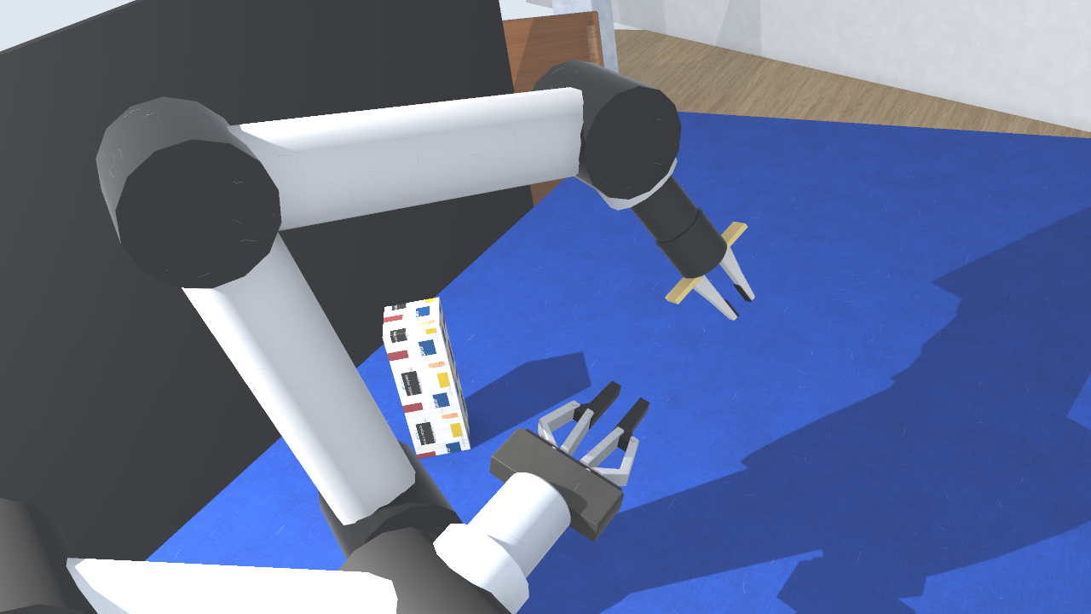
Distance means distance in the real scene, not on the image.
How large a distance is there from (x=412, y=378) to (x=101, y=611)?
1.905 ft

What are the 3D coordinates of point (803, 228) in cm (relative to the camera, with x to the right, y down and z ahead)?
(41.5, -12.6, 150.4)

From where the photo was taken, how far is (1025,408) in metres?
1.086

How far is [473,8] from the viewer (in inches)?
79.06

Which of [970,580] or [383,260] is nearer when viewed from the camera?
[970,580]

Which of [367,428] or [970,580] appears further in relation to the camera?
[970,580]

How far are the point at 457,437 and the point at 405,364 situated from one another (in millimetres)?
126

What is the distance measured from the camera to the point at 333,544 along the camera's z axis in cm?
106.4

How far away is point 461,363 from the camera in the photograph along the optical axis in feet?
4.354

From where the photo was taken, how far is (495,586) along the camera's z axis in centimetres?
65.5

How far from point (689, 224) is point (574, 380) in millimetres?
391

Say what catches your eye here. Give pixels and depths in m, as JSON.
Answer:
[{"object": "box", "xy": [426, 377], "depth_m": 1.102}]

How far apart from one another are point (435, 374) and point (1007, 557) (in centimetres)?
63.4

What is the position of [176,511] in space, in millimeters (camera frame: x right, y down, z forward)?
(-607, 335, 1535)

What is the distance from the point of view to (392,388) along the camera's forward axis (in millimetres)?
1301

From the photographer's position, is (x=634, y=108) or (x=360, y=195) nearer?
(x=360, y=195)

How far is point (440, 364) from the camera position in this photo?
1.095m

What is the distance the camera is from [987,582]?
0.894 metres
